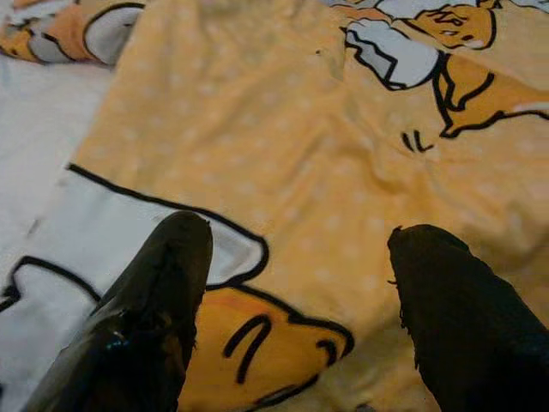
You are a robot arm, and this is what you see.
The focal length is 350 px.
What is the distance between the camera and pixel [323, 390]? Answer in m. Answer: The camera sees pixel [323, 390] at a depth of 0.282 m.
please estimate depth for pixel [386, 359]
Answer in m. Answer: From the viewpoint of this photo, pixel [386, 359] is 0.265 m away.
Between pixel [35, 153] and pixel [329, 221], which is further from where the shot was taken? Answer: Checking pixel [329, 221] against pixel [35, 153], the farther from the camera turns out to be pixel [35, 153].
